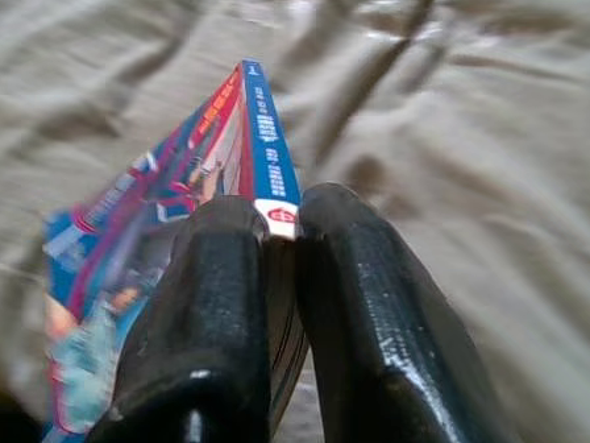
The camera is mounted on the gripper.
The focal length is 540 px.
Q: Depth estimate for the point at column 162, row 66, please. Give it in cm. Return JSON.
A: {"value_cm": 32.5}
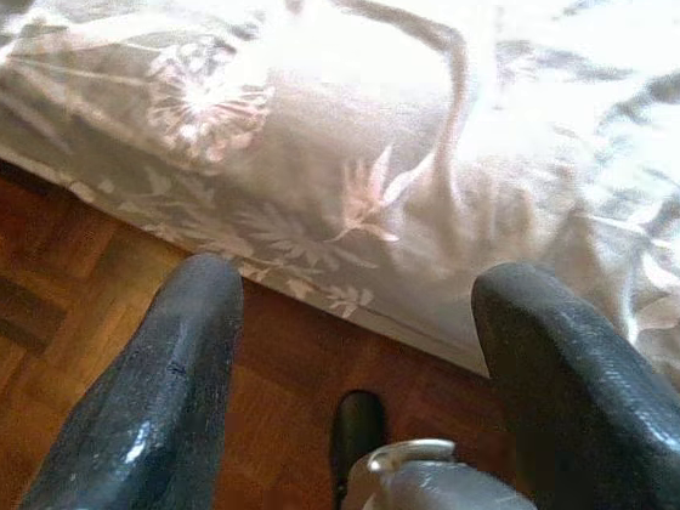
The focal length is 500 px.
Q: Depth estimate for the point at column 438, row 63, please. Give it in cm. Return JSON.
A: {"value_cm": 30.8}
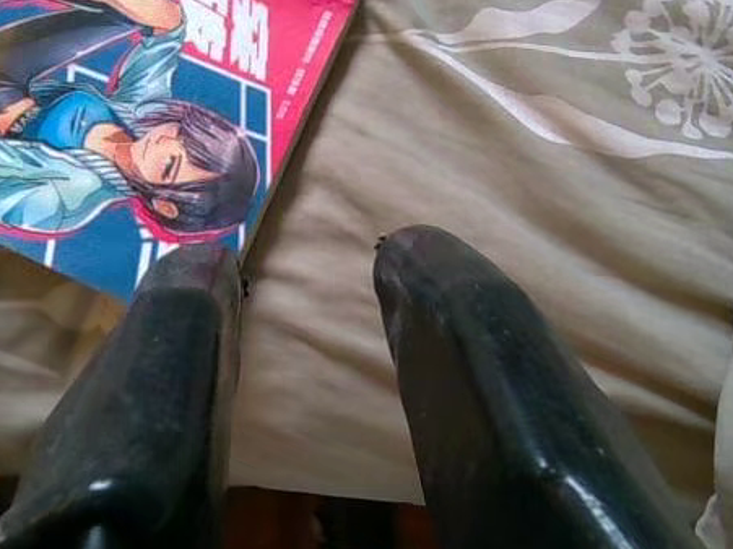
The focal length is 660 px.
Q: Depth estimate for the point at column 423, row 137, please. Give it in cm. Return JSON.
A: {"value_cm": 25.5}
